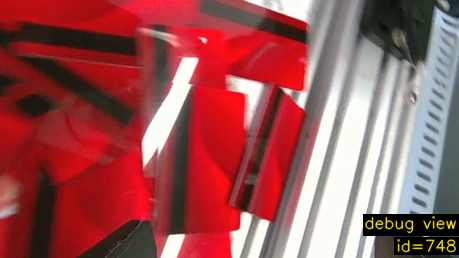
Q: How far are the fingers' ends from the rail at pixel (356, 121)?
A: 19.5 cm.
